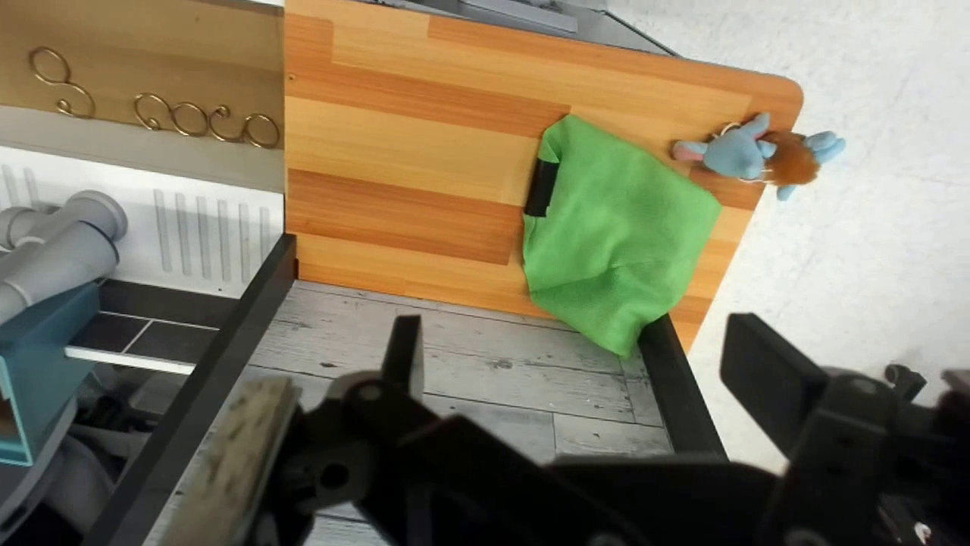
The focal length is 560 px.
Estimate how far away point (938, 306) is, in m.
1.333
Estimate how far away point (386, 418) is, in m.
0.105
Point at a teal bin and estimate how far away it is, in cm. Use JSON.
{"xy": [49, 342], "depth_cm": 46.3}
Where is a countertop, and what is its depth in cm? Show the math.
Position in the image: (409, 152)
Edge pixels: (498, 308), (546, 36)
Size in pixels = sqrt((546 - 498)^2 + (308 - 36)^2) = 276 px
Real size: about 26.3 cm
Depth = focal length * real size / size in pixels = 560 * 26.3 / 276 = 53.4 cm
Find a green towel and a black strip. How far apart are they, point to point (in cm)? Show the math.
Green towel: pixel (617, 228), depth: about 53.2 cm
Black strip: pixel (541, 188), depth: about 50.0 cm
Offset across the image: about 8.3 cm
Depth offset = 53.2 - 50.0 = 3.2 cm
Distance = sqrt(offset across the image^2 + depth offset^2) = sqrt(8.3^2 + 3.2^2) = 8.9 cm
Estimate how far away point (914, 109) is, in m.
1.078
